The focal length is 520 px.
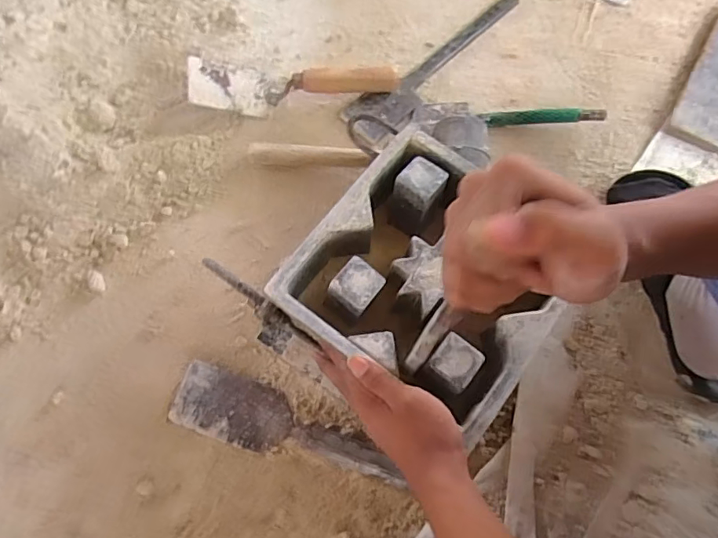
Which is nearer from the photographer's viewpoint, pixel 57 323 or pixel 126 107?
pixel 57 323

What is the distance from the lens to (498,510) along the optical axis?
21.24 inches

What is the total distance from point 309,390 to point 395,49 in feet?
1.565

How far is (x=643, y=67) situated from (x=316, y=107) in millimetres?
467

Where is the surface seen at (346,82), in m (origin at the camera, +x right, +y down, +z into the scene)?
(-0.016, -0.238, 0.663)

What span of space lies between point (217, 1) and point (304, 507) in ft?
2.245

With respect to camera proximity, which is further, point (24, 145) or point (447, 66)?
point (447, 66)

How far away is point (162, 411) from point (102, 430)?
2.57 inches

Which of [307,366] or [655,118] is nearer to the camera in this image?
[307,366]

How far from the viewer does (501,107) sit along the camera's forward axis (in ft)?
2.292

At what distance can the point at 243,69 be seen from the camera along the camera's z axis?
0.683 metres

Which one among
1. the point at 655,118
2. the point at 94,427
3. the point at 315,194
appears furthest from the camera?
the point at 655,118

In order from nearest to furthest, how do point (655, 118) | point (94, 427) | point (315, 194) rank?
1. point (94, 427)
2. point (315, 194)
3. point (655, 118)

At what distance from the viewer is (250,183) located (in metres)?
0.648

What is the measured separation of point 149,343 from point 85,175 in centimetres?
21.3

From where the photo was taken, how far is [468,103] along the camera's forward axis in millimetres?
682

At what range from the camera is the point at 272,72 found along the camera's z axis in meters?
0.707

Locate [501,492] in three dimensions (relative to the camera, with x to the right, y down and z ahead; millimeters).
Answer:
(148, 231, 537)

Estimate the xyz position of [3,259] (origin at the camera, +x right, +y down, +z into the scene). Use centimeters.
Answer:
(-41.2, -1.1, 59.7)

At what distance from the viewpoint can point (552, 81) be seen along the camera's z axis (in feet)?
2.363

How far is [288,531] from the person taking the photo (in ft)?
1.738

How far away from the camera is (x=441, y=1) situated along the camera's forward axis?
0.755 meters

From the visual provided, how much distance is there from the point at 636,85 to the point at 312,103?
0.452 meters
